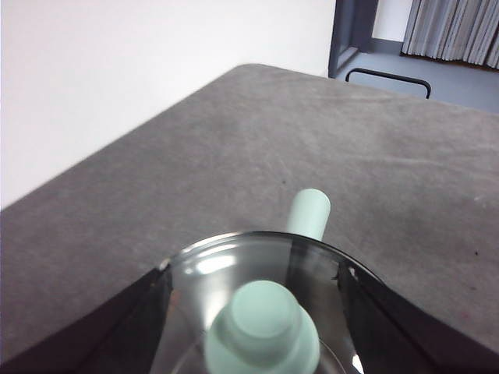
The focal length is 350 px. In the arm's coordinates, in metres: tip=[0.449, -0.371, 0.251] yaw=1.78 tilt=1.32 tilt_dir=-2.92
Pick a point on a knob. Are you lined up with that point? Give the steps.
Knob: pixel (263, 325)
Going straight down, the gripper lands at: (263, 324)
Offset right in the picture ≈ 0.000 m
Offset up in the picture ≈ 0.000 m
Picture right, in the arm's axes = (cos(yaw), sin(yaw)) = (cos(1.78), sin(1.78)) = (-0.208, 0.978)
Picture up, in the arm's axes = (-sin(yaw), cos(yaw)) = (-0.978, -0.208)
Move = offset right × picture right + offset up × picture up = 0.000 × (-0.208, 0.978) + 0.000 × (-0.978, -0.208) = (0.000, 0.000) m
New position = tip + move = (0.449, -0.371) + (0.000, 0.000) = (0.449, -0.371) m
Length of the move = √(0.000² + 0.000²) = 0.000 m
Lined up (within 0.02 m)? 0.000 < 0.02, so yes
